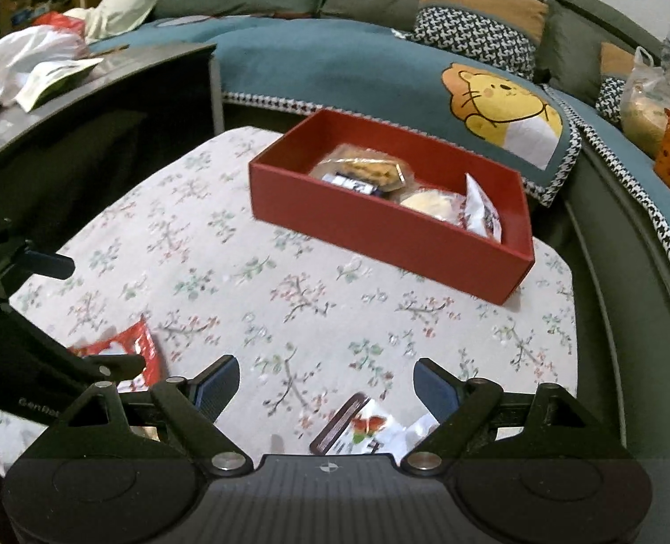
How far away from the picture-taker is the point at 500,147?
498 mm

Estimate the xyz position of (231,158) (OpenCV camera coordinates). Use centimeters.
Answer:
(-14.8, -16.7, 44.6)

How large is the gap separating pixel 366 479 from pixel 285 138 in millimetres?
361

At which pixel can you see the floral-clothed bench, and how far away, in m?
(284, 263), 0.321 m

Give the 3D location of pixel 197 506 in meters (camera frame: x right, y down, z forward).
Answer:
(-0.022, 0.038, 0.040)

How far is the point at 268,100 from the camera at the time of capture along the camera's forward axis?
1.869 ft

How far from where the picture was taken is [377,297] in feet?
0.997

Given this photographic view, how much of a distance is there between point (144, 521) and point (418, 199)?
1.136 ft

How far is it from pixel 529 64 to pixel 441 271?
0.773 m

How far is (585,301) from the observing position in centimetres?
41.0

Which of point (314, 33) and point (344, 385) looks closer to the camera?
point (344, 385)

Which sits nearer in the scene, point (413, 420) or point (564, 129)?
point (413, 420)

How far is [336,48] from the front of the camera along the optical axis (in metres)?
0.505

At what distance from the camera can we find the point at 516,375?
260 mm

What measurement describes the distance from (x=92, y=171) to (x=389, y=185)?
504mm

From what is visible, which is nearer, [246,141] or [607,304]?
[607,304]

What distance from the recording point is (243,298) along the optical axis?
11.41 inches

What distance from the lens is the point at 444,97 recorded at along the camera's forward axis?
0.484m
